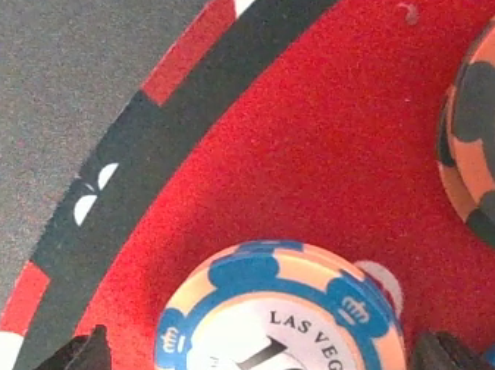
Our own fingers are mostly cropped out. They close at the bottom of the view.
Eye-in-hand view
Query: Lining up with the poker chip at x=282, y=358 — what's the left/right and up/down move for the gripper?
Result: Right: 0.3 cm, then up: 0.6 cm
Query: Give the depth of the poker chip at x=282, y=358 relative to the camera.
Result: 8.8 cm
